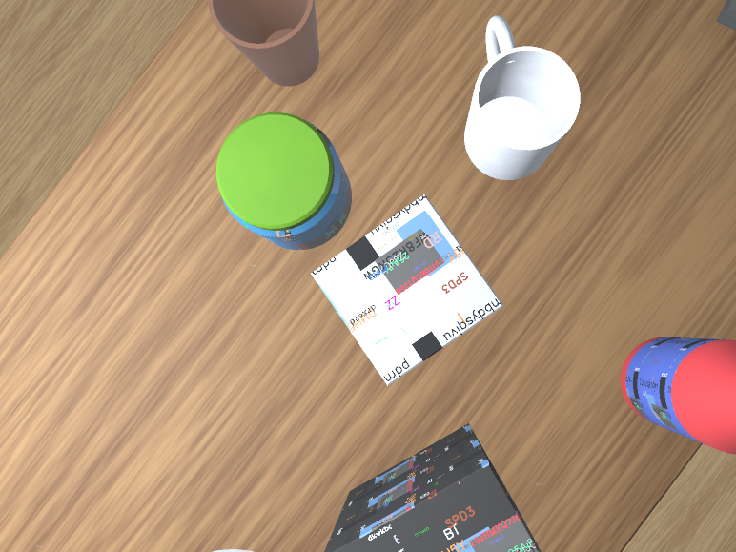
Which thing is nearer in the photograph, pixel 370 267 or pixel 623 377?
pixel 370 267

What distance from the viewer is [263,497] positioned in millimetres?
595

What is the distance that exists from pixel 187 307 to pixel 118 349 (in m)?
0.06

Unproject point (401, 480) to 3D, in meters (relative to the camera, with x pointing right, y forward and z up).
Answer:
(0.021, 0.509, -0.130)

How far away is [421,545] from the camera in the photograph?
16.36 inches

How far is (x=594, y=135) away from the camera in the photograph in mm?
596

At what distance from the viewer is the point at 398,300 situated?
388 millimetres

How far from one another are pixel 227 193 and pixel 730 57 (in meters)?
0.38

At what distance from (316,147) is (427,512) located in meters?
0.22

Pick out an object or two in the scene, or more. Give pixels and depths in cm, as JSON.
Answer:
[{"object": "jar", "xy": [284, 181], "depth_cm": 49.3}, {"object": "mug", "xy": [519, 106], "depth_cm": 59.7}, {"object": "box", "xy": [406, 290], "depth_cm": 38.8}, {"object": "cup", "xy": [268, 24], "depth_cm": 59.7}]

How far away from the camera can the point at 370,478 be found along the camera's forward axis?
0.59 metres

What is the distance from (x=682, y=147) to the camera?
0.59 metres

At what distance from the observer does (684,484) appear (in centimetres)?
144.0

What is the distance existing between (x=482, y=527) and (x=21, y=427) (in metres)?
0.38

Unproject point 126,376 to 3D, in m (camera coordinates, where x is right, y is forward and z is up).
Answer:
(-0.182, 0.607, -0.075)

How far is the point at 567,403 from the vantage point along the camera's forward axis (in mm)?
585
